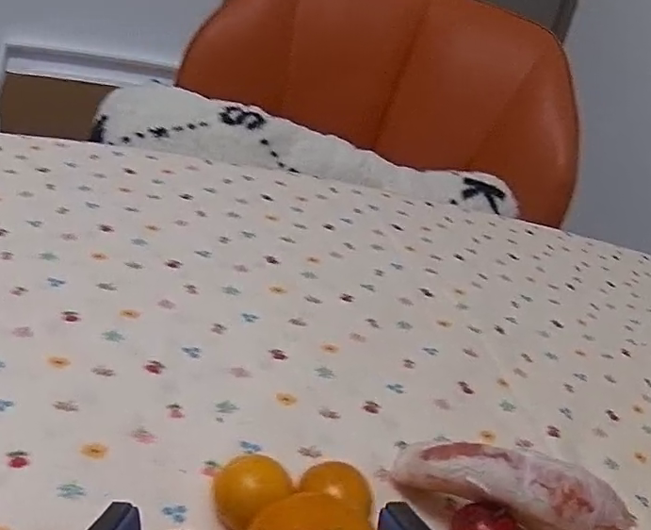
<question>Estimate the camera's range to point (x=108, y=228). No need to be exact. Don't use digits.</question>
<answer>fourteen inches</answer>
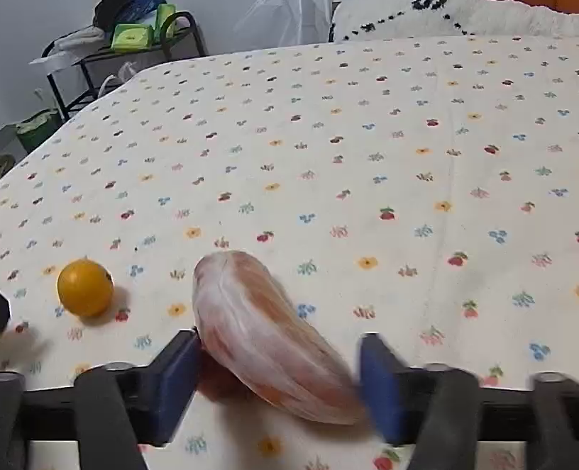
<question>Estimate the camera's range to point (x=106, y=25). No need to be exact. Don't use digits.</question>
<answer>sixty-eight inches</answer>
